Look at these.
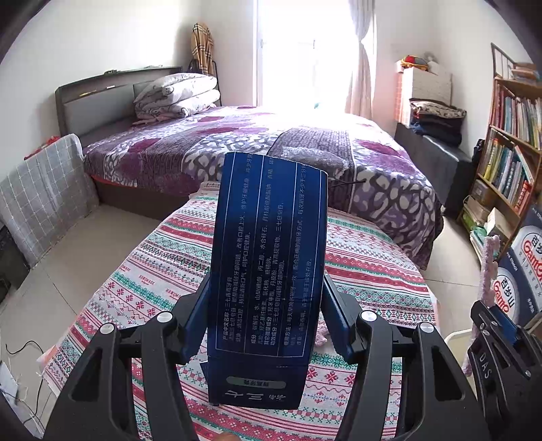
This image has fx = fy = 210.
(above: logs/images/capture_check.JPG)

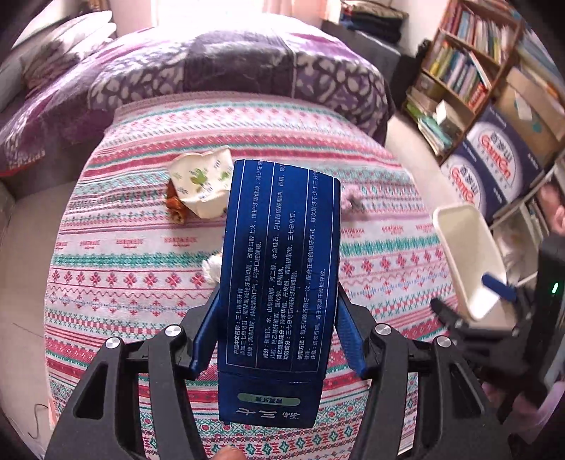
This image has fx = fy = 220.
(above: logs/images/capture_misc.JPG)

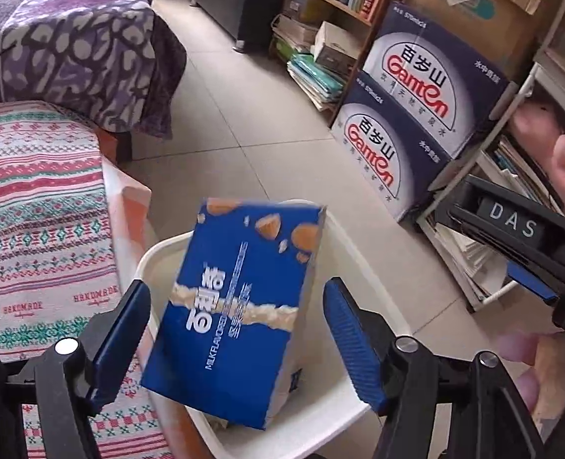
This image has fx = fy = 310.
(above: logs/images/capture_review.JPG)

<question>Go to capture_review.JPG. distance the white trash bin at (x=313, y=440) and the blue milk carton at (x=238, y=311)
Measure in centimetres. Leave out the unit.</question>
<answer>18.1</answer>
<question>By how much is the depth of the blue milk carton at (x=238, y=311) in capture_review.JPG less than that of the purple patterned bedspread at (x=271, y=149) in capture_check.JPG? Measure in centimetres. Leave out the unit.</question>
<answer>50.5</answer>
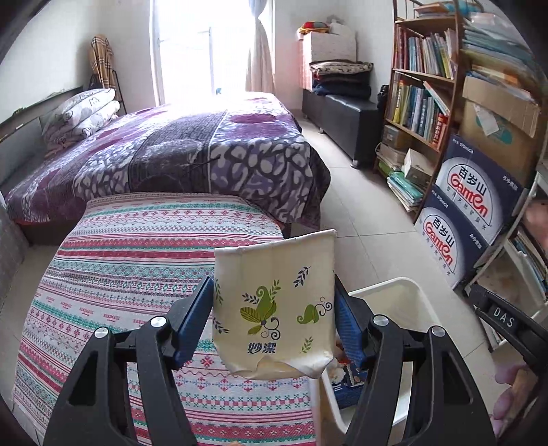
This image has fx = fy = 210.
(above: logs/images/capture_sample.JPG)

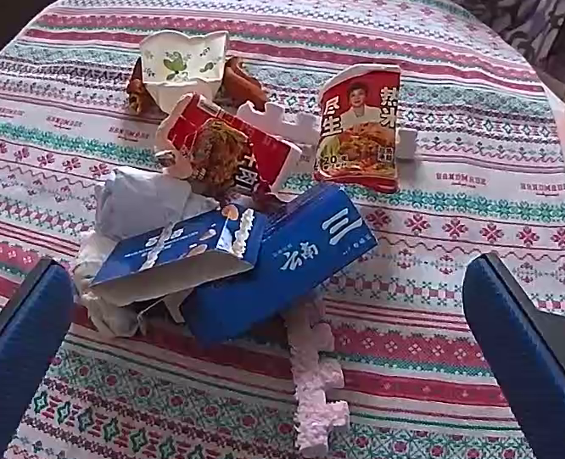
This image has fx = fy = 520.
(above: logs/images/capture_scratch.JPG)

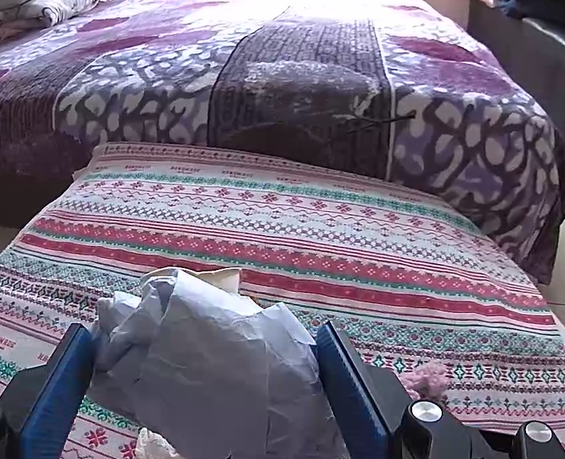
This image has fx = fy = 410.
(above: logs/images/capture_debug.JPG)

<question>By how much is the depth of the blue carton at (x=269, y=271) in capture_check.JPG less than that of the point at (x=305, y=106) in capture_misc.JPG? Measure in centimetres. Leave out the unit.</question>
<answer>32.3</answer>
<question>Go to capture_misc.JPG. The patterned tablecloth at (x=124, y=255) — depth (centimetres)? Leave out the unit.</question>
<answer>22.6</answer>
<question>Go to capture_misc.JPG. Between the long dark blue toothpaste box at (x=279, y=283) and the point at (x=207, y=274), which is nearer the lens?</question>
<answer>long dark blue toothpaste box at (x=279, y=283)</answer>
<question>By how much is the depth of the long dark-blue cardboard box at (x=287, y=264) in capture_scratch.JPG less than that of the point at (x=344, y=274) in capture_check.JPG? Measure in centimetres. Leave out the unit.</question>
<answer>5.0</answer>
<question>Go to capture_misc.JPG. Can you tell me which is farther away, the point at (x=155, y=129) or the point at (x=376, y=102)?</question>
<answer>point at (x=376, y=102)</answer>
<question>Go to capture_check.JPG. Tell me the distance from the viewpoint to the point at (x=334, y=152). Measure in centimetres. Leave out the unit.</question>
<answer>60.6</answer>
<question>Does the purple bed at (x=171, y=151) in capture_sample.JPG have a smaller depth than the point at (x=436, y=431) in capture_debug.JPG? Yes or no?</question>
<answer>no</answer>
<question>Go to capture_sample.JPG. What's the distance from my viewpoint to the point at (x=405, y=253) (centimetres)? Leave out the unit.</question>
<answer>70.5</answer>
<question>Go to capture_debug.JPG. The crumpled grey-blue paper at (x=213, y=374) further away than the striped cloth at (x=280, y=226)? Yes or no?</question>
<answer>no</answer>
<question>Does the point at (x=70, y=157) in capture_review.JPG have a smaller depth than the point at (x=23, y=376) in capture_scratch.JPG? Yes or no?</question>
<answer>no</answer>
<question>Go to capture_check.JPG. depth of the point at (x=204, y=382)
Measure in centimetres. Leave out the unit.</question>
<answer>20.3</answer>
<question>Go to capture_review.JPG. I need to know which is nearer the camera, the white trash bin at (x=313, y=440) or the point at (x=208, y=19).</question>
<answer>white trash bin at (x=313, y=440)</answer>
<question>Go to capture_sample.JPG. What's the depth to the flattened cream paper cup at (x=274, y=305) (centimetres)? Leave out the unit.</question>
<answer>9.8</answer>
